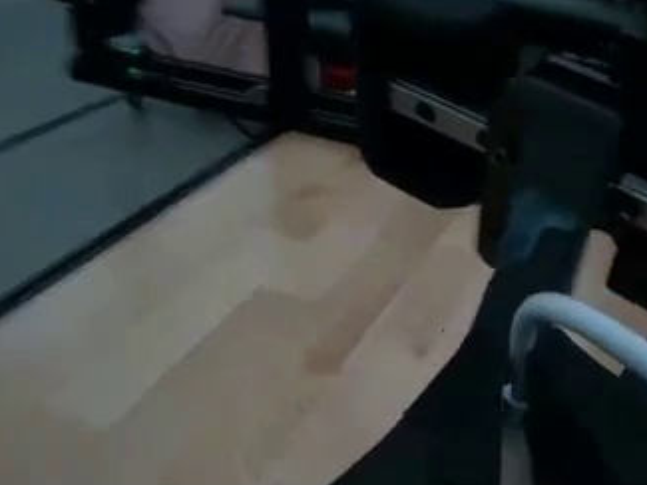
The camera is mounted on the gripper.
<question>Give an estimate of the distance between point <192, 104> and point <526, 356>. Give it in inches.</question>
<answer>25.1 in</answer>
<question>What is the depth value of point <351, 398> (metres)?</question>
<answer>Its depth is about 0.356 m.</answer>
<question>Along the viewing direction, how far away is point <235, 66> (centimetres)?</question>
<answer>Point <235, 66> sits about 71.6 cm away.</answer>
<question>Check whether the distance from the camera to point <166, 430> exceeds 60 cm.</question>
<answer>No</answer>
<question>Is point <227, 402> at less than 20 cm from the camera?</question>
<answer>No</answer>
